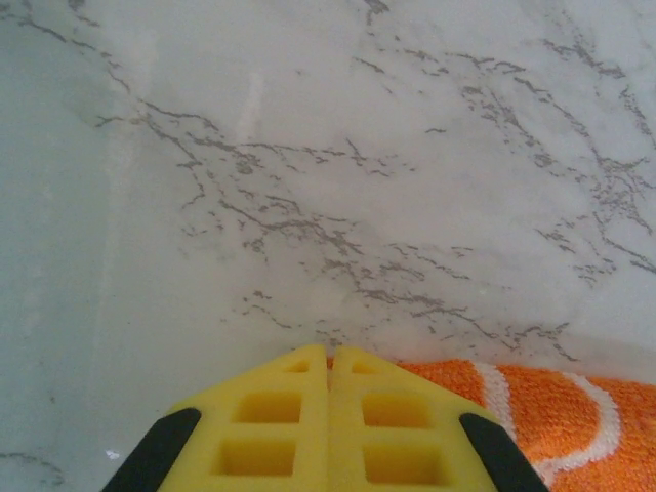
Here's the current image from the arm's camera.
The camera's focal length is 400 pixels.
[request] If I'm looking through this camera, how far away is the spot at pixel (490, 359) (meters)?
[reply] 0.103 m
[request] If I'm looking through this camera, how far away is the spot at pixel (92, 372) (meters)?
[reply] 0.087 m
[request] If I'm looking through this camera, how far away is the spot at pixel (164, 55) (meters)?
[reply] 0.082 m
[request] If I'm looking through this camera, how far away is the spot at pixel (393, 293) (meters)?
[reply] 0.097 m
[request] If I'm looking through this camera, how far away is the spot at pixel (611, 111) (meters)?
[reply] 0.101 m
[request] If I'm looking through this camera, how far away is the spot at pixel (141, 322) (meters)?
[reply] 0.087 m
